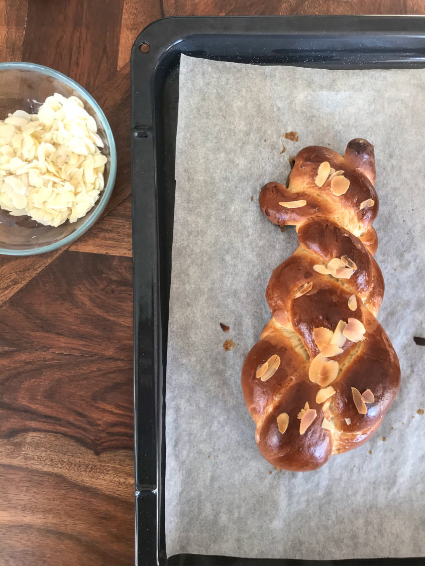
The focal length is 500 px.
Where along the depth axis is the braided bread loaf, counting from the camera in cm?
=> 36.7 cm
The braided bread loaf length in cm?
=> 24.5 cm
